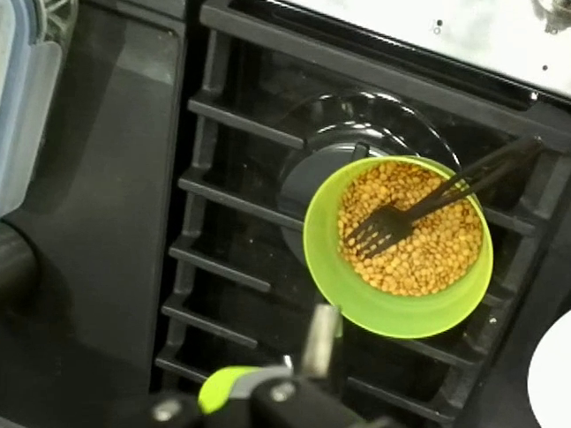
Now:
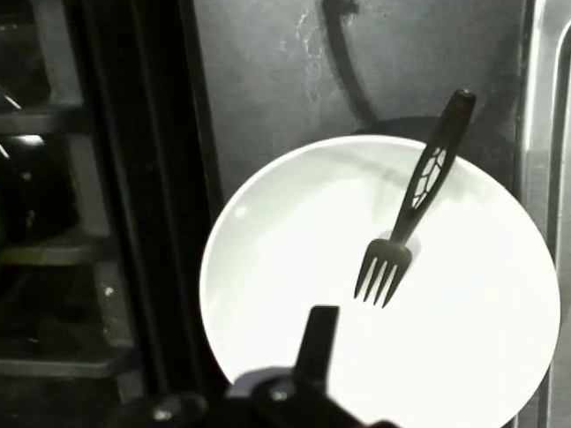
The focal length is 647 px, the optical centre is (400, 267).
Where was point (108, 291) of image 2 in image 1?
[492, 320]
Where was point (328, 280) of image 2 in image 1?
out of view
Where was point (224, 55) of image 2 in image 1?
out of view
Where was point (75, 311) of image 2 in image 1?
hidden
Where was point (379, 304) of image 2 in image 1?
out of view
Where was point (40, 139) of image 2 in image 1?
hidden
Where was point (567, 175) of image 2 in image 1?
out of view
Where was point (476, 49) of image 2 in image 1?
out of view
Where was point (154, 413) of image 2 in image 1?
on the gripper
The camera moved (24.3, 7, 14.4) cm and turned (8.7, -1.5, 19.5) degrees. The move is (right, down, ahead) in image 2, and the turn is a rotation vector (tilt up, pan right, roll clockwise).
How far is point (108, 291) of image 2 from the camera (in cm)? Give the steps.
Same point in image 1: (492, 320)
Lens distortion: small
Corrected for the turn = (492, 320) rotated by (-8.7, 1.5, -19.5) degrees = (541, 381)
Disparity in x = 541 − 108 = 433 px
Pixels from centre = 541 − 400 = 141 px
Depth = (focal length × move right − pixels from centre × move ahead) ÷ disparity = (647 × 24.3 − 141 × 14.4) ÷ 433 = (15722.1 − 2030.4) ÷ 433 = 13691.7 ÷ 433 = 31.6 cm
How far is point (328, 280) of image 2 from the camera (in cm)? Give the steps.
Same point in image 1: out of view, so can't triangulate
Estimated depth ≈ 36.5 cm
